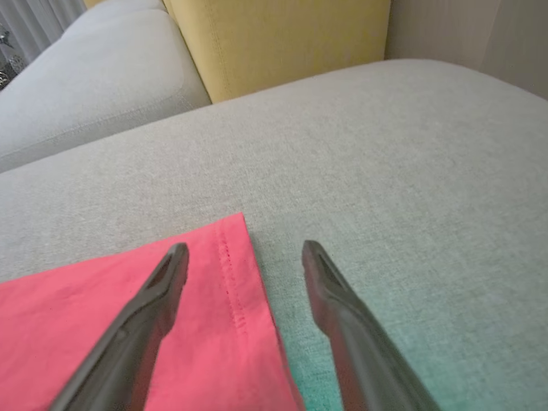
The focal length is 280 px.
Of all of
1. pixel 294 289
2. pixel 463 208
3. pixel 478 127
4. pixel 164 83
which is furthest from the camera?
pixel 164 83

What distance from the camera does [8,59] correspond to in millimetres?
2328

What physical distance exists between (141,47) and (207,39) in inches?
14.18

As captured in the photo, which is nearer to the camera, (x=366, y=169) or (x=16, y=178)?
(x=366, y=169)

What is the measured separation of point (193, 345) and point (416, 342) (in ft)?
0.321

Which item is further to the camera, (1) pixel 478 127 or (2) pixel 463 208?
(1) pixel 478 127

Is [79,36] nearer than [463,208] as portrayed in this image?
No

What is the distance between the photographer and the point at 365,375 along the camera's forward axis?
60 millimetres

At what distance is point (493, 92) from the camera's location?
0.280 metres

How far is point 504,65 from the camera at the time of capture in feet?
1.327

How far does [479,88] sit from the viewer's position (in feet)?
0.948

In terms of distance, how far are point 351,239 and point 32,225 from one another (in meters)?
0.242

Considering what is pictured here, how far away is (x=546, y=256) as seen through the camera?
0.148 metres

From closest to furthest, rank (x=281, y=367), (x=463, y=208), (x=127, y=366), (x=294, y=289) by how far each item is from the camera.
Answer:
(x=127, y=366), (x=281, y=367), (x=294, y=289), (x=463, y=208)

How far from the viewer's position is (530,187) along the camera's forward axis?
18.2cm

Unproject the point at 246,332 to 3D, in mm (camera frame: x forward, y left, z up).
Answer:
(121, 12, -57)

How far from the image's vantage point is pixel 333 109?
11.09 inches

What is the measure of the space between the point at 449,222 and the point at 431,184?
3.3cm

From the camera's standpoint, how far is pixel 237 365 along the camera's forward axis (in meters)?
0.111

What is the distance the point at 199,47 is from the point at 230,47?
78mm

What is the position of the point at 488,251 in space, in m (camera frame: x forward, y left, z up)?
(0.153, -0.109, -0.024)

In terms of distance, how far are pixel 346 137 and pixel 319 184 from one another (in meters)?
0.062

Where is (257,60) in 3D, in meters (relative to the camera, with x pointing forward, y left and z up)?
(0.451, 0.027, 0.222)
